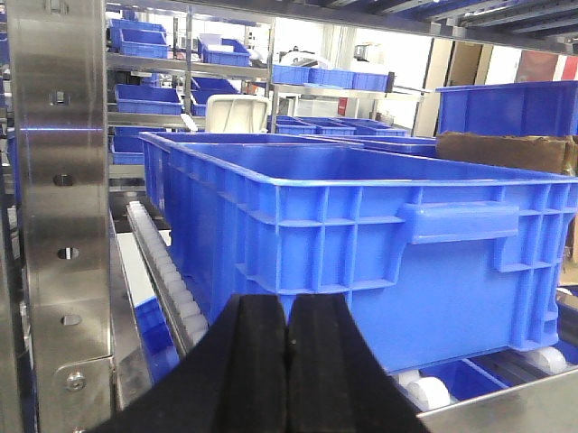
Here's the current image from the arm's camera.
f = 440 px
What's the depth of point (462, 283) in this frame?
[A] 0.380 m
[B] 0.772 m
A
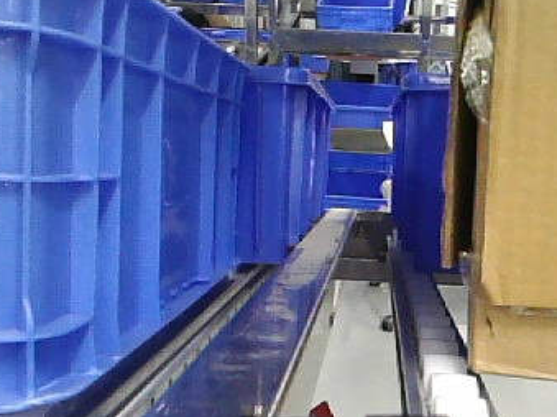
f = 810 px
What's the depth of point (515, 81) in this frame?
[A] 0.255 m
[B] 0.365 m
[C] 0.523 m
B
